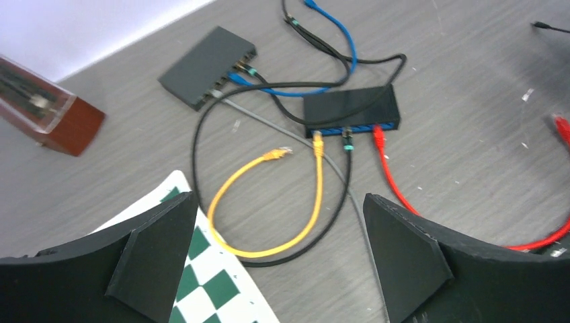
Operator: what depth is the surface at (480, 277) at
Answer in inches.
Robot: 2.4 inches
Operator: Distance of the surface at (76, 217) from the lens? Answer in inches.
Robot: 17.6 inches
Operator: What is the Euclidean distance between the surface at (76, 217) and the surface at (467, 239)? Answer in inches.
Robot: 20.8 inches
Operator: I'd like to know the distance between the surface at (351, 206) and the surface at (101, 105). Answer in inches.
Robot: 19.3 inches
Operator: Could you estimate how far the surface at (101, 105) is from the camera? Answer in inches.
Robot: 21.4 inches
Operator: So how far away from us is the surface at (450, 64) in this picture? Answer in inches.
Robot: 18.5 inches
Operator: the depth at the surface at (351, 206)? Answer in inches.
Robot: 15.5 inches
